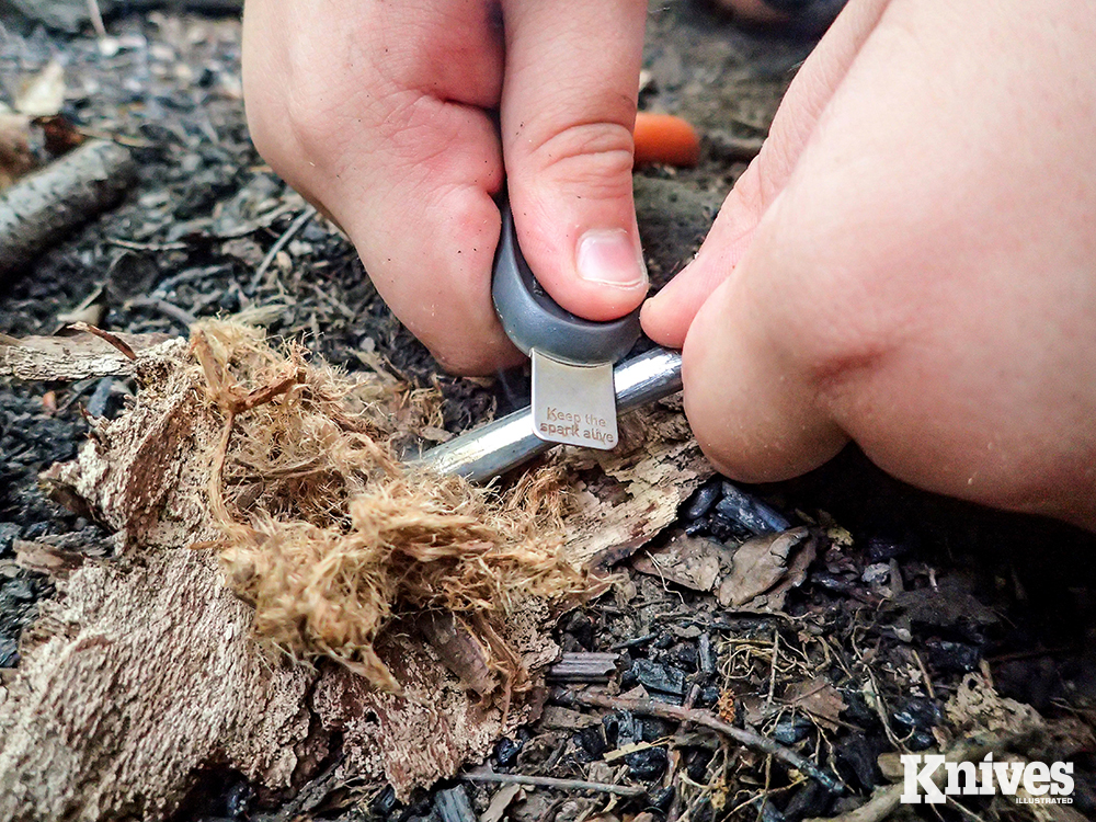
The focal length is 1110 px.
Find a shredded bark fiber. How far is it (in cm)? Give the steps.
Position in the image: (360, 513)
Opposite edges: (195, 378), (524, 677)
Apparent size = sqrt((524 - 195)**2 + (677 - 378)**2) = 445 px
Actual size ~ 8.6 cm
Depth = focal length * actual size / apparent size = 1110 * 8.6 / 445 = 21.5 cm
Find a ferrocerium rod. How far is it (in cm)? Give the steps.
Position in the image: (518, 425)
Opposite edges: (433, 469), (681, 364)
Apparent size = sqrt((681 - 433)**2 + (469 - 364)**2) = 269 px
Actual size ~ 5.8 cm
Depth = focal length * actual size / apparent size = 1110 * 5.8 / 269 = 23.9 cm
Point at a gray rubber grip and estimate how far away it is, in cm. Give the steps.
Position in the image: (548, 314)
Opposite edges: (494, 267), (614, 362)
Apparent size = sqrt((614 - 494)**2 + (362 - 267)**2) = 153 px
Actual size ~ 3.4 cm
Depth = focal length * actual size / apparent size = 1110 * 3.4 / 153 = 24.7 cm
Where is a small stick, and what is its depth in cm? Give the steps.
Position in the image: (715, 726)
Opposite edges: (568, 695), (844, 787)
Apparent size = sqrt((844 - 568)**2 + (787 - 695)**2) = 291 px
Actual size ~ 5.5 cm
Depth = focal length * actual size / apparent size = 1110 * 5.5 / 291 = 21.0 cm
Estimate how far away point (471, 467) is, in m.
0.235
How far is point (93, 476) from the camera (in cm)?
21.9
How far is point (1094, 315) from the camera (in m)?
0.179
